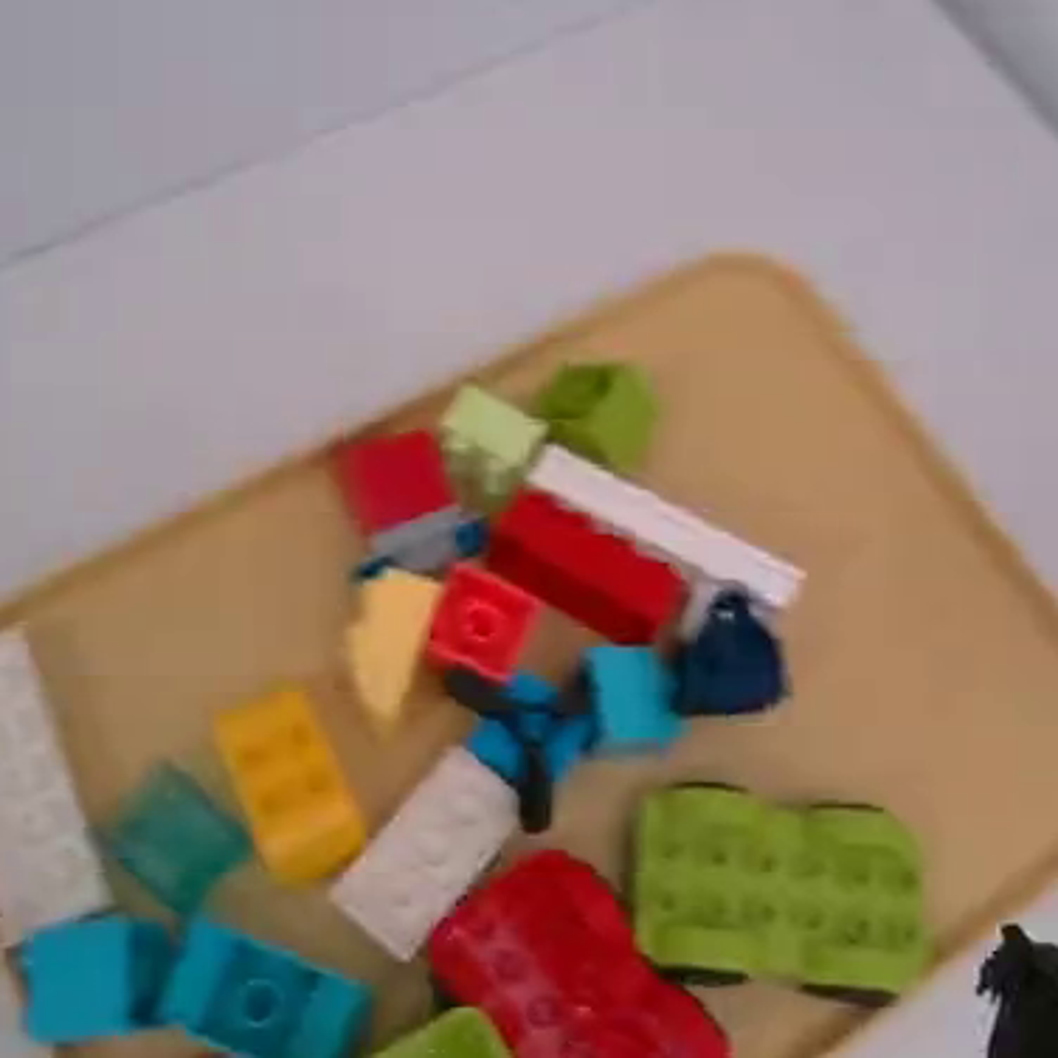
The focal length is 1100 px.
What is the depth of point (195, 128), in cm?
42.2
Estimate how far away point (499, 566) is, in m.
0.39
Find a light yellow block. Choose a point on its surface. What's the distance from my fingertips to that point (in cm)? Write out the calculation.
Where the fingertips would meet: pixel (463, 1011), depth ≈ 9.5 cm
Light yellow block: pixel (398, 600), depth ≈ 36.1 cm
Forward = object depth − fingertip depth = 36.1 − 9.5 = 26.6 cm
Right of the fingertips ≈ -2.0 cm
Down from the fingertips ≈ -3.8 cm
Distance = √(forward² + right² + down²) = √(26.6² + (-2.0)² + (-3.8)²) = 26.9 cm
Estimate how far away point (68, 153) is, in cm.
39.9
